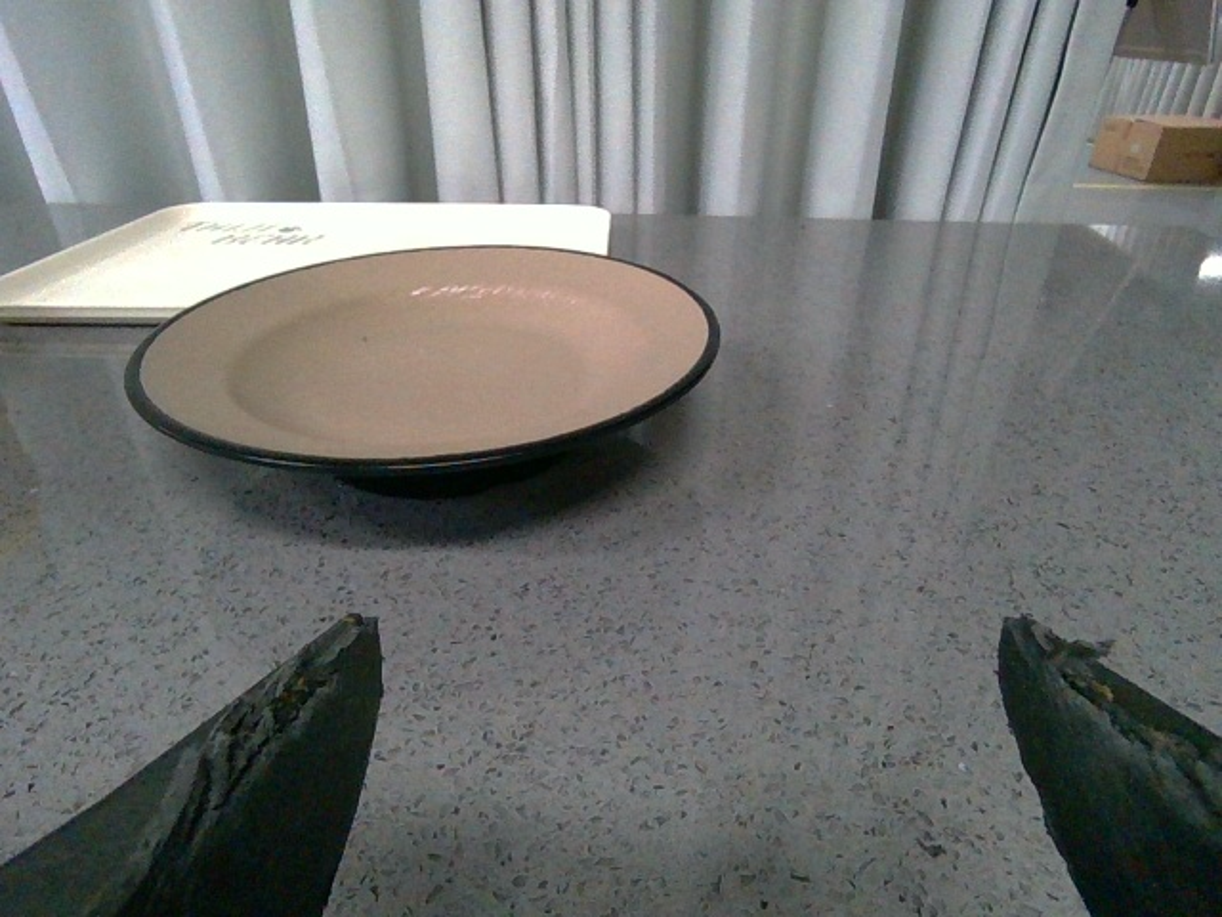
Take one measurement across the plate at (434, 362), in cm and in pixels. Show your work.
Actual span ≈ 21.2 cm
Edges: (126, 382), (716, 343)
Apparent span = √((716 - 126)² + (382 - 343)²) = 591 px
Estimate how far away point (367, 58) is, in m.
0.655
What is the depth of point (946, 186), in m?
0.680
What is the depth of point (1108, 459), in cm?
31.4
